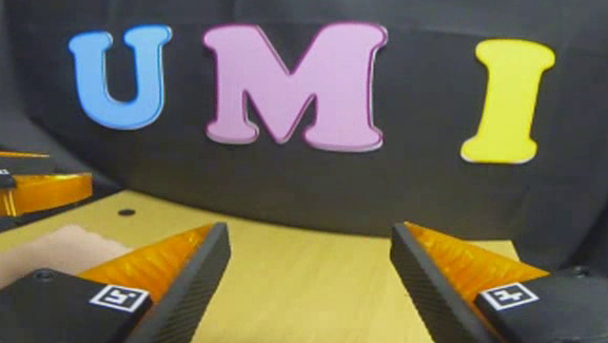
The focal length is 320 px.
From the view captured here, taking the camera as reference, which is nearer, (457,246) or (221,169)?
(457,246)

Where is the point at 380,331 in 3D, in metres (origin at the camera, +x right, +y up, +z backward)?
(0.130, -0.322, -0.468)

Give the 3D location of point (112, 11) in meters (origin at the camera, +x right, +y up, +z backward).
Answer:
(-0.482, 0.425, -0.577)

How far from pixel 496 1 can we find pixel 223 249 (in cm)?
64.3

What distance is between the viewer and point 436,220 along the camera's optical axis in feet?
2.241

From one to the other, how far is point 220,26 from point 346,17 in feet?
0.867

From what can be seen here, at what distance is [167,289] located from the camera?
92mm

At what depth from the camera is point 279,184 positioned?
72.7 cm

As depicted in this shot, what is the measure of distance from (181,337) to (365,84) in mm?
576

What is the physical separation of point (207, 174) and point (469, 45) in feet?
2.203

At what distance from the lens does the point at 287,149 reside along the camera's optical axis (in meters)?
0.681

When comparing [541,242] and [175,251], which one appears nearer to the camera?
[175,251]

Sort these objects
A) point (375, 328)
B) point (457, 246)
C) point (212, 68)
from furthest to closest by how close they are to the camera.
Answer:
point (212, 68)
point (375, 328)
point (457, 246)

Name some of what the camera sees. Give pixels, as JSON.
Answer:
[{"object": "suitcase", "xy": [50, 253]}]

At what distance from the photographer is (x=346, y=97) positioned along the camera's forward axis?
0.600 m

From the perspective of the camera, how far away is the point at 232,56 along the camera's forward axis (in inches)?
24.09

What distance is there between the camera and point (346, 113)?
0.615 m

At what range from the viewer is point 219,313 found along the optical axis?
0.514m
